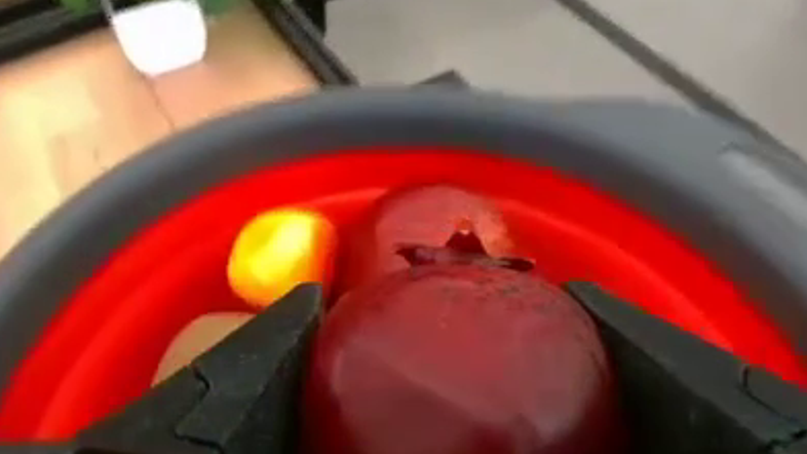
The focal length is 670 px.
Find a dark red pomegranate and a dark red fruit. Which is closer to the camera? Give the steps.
Dark red pomegranate: at (460, 407), depth ≈ 7.3 cm
Dark red fruit: at (415, 214), depth ≈ 16.3 cm
Comparison: 7.3 < 16.3
Closer: dark red pomegranate
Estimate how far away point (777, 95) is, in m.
1.77
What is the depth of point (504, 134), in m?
0.18
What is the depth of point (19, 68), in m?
0.57
